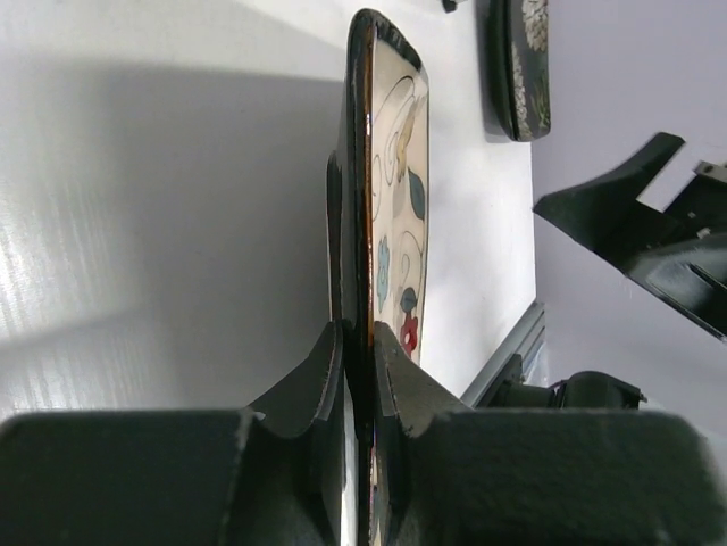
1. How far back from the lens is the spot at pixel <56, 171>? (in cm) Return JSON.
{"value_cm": 14.3}
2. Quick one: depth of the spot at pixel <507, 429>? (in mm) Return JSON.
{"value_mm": 33}
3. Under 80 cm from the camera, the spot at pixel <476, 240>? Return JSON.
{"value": true}
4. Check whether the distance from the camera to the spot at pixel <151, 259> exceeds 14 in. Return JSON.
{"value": false}
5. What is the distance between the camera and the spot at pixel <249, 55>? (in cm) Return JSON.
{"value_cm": 20.8}
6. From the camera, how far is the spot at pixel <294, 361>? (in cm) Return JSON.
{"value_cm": 24.1}
